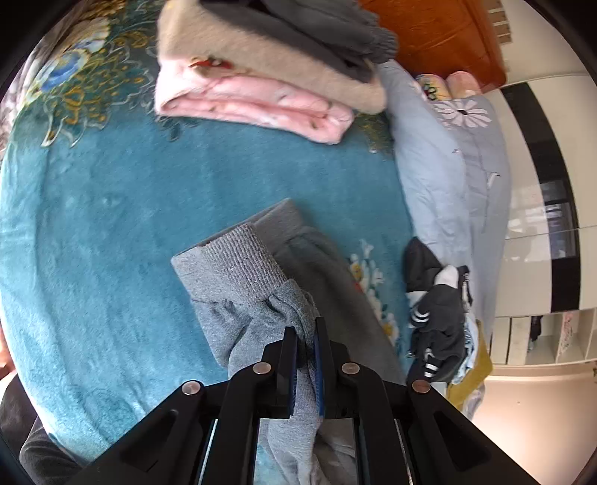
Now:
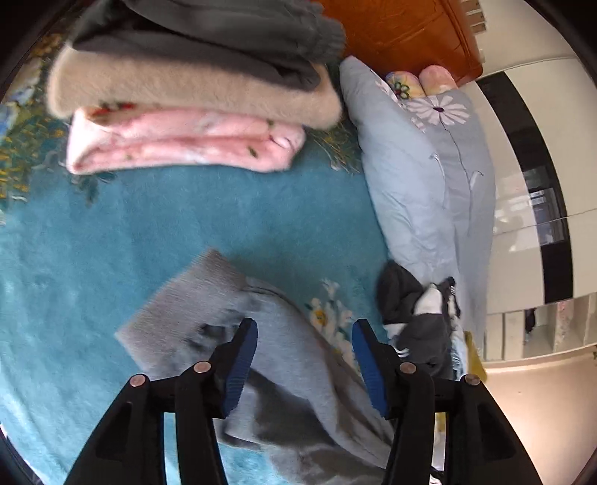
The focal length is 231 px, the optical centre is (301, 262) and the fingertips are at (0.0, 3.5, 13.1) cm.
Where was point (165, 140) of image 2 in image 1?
[244, 102]
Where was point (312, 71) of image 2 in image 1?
[366, 67]
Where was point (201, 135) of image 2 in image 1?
[273, 104]
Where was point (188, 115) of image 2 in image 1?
[269, 85]
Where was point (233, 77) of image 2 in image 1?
[314, 62]
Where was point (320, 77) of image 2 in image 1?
[372, 72]
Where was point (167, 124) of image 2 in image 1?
[252, 88]
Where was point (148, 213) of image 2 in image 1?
[227, 157]
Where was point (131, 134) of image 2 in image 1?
[222, 89]
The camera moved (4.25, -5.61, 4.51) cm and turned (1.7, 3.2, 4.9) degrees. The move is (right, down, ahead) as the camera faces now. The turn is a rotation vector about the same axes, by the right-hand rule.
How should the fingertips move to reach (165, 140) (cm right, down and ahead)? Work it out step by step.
Match in image 1: (244, 102)
Lens distortion: too large to triangulate
Depth ~ 18.1 cm
Right of the camera ~ -13.9 cm
Down from the camera ~ -12.5 cm
From the fingertips = (right, down, depth) - fingertips = (-13.9, -12.5, 18.1) - (0.0, 3.5, 13.1) = (-13.9, -16.0, 5.0) cm
Between the fingers? no
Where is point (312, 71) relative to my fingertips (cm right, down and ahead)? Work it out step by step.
Match in image 1: (366, 67)
Lens distortion: too large to triangulate
Depth ~ 17.5 cm
Right of the camera ~ 1.2 cm
Down from the camera ~ -19.6 cm
From the fingertips = (right, down, depth) - fingertips = (1.2, -19.6, 17.5) - (0.0, 3.5, 13.1) = (1.2, -23.1, 4.4) cm
Between the fingers? no
